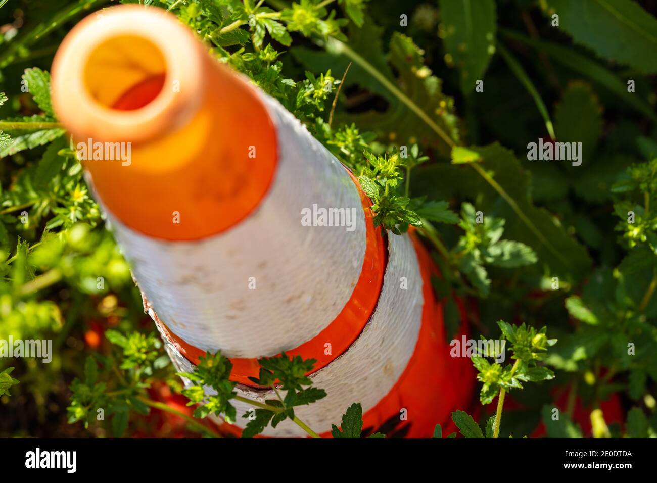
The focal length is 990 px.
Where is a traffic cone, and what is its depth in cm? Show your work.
Location: (252, 229)
Edges: (68, 35), (433, 426)
Apparent size = sqrt((433 - 68)**2 + (426 - 35)**2) = 535 px
Real size ~ 28.1 cm
Distance = focal length * real size / apparent size = 990 * 28.1 / 535 = 52.0 cm
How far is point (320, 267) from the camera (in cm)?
56.5
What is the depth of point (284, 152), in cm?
50.9
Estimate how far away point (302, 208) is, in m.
0.528
